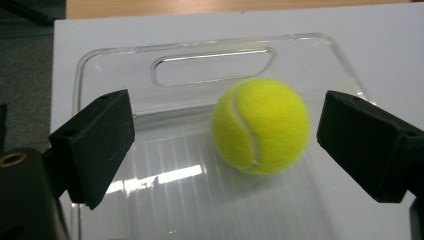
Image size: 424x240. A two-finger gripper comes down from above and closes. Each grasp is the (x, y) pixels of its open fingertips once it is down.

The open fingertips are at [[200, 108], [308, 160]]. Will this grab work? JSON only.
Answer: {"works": true}

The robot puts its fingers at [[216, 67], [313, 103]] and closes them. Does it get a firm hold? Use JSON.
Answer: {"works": false, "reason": "slips"}

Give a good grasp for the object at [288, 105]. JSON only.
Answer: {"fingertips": [[201, 107], [310, 143]]}

